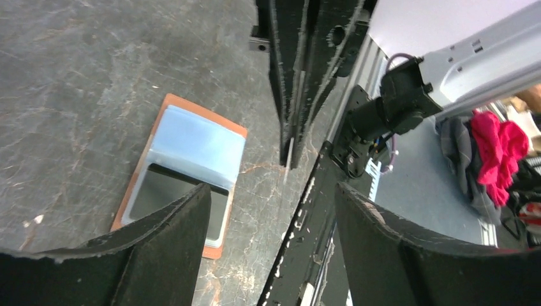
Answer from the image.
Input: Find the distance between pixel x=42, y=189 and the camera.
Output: 0.218m
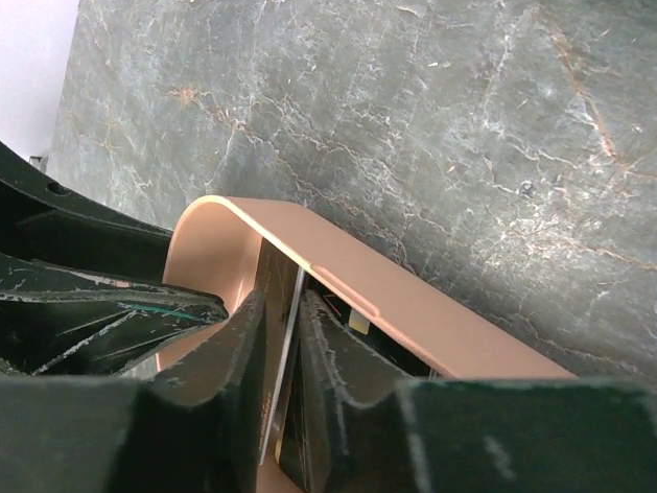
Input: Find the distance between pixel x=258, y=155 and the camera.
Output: 0.212m
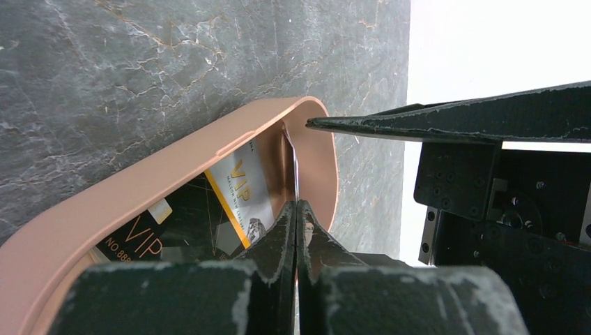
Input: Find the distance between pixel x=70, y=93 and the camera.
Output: 0.108m
